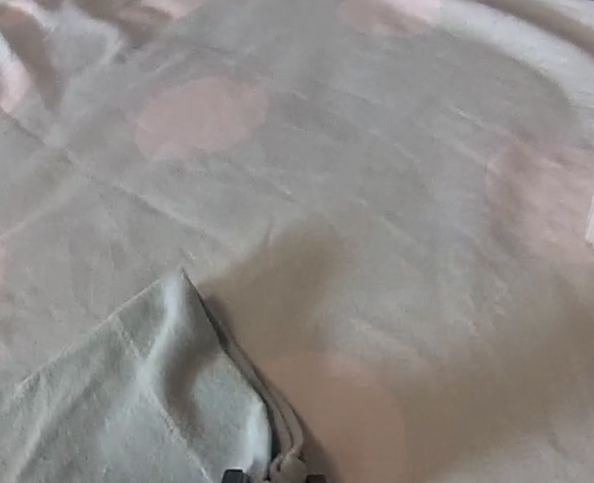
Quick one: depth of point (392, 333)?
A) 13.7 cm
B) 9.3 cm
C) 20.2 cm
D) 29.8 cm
C
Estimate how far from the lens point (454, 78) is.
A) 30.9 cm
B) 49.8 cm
A
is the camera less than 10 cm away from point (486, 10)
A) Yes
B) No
B
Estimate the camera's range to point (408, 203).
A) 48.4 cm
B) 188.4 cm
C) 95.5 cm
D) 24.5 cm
D
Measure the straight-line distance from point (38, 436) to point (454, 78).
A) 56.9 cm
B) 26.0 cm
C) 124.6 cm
B
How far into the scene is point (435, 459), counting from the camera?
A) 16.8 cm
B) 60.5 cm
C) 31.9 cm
A
